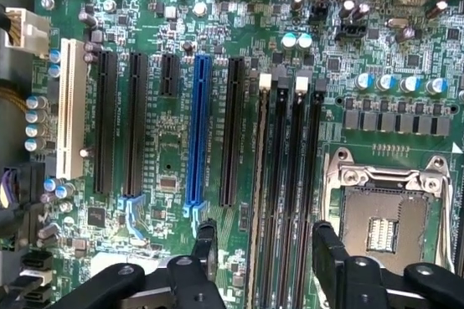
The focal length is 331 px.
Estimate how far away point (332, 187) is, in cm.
20.0
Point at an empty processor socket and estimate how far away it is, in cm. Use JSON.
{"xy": [385, 213], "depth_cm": 19.8}
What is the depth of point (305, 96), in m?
0.195
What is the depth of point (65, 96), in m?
0.199
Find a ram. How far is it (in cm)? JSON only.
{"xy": [257, 183], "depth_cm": 20.3}
